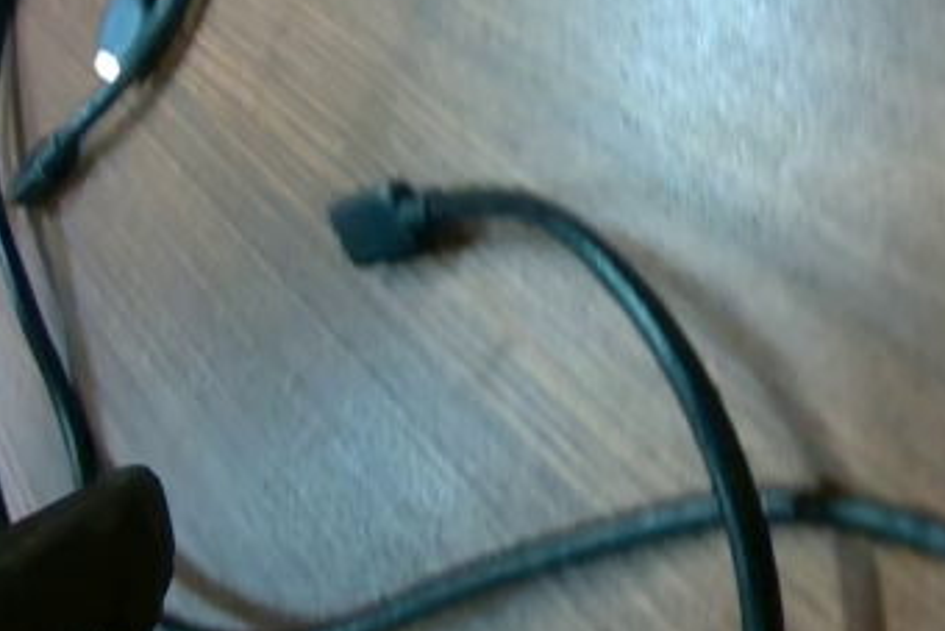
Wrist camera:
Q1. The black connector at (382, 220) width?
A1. 1.4 cm

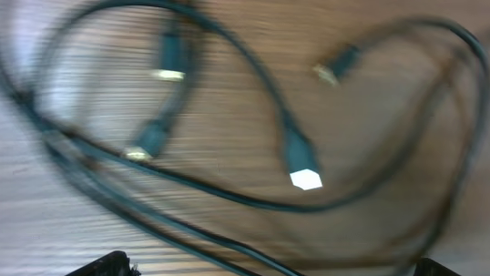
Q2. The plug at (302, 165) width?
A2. 2.0 cm

